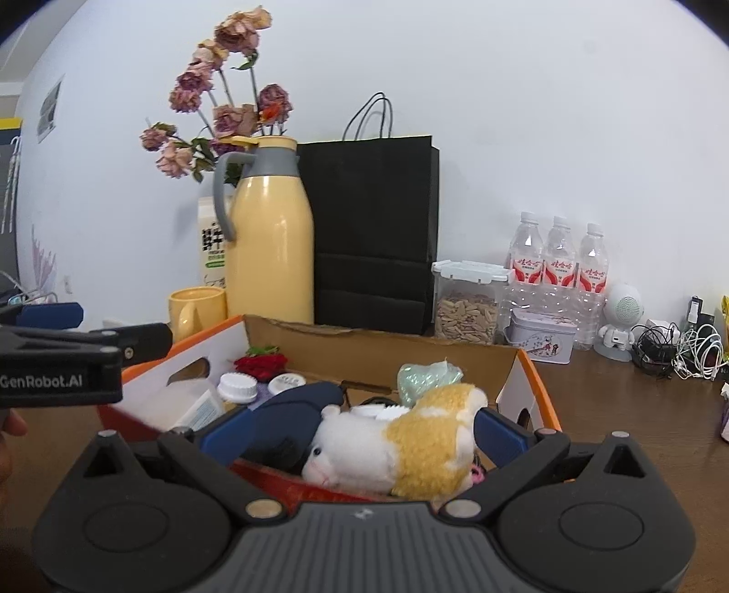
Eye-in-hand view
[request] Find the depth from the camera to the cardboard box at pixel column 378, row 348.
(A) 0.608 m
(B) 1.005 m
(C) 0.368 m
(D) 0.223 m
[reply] C
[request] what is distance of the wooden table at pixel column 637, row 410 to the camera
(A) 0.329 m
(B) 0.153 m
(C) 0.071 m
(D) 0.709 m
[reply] A
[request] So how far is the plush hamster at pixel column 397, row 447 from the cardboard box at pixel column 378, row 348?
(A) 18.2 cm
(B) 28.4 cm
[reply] A
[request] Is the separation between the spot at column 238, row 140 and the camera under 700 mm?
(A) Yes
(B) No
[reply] A
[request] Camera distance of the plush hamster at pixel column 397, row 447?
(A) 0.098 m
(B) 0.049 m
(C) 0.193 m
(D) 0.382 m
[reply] C
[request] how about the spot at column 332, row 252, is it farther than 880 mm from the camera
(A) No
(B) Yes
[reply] A
